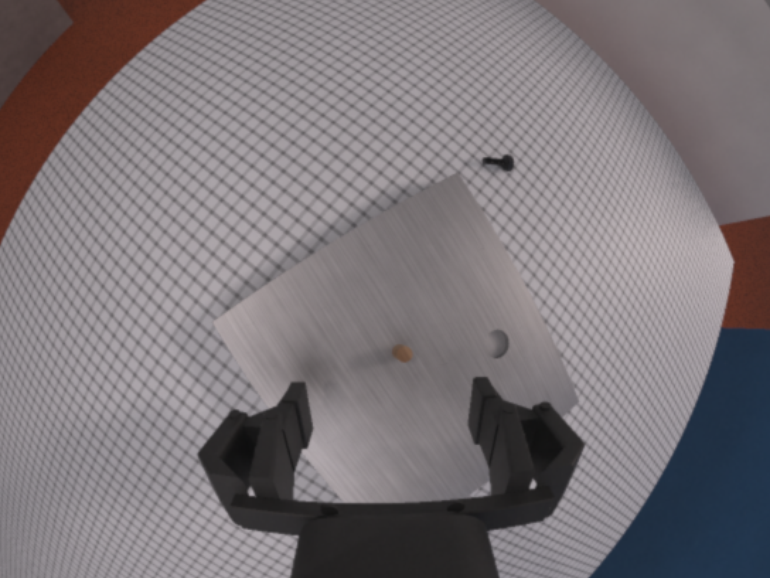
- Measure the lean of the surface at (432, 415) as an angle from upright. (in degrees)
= 90
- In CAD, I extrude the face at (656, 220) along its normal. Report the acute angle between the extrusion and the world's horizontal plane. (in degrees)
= 90
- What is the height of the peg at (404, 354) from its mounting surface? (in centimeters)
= 1.2
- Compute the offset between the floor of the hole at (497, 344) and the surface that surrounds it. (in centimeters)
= 0.4
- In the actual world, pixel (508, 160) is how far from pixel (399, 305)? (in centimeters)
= 12.8
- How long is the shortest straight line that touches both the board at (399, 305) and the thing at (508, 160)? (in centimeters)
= 3.1
